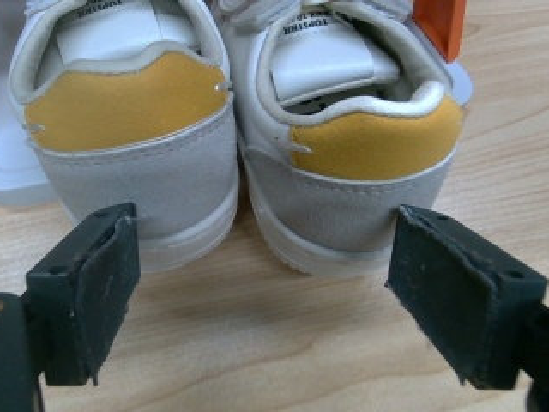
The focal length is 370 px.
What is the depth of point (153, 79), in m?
0.078
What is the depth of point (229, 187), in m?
0.104
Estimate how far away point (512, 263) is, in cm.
6.7
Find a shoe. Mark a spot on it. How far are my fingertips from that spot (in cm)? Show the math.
Where the fingertips would meet: at (261, 231), depth ≈ 11.4 cm
Shoe: at (122, 95), depth ≈ 8.3 cm
Ahead = object depth - fingertip depth = 8.3 - 11.4 = -3.1 cm
Right of the fingertips ≈ -3.4 cm
Down from the fingertips ≈ -3.2 cm
Total distance = √(ahead² + right² + down²) = √((-3.1)² + (-3.4)² + (-3.2)²) = 5.6 cm
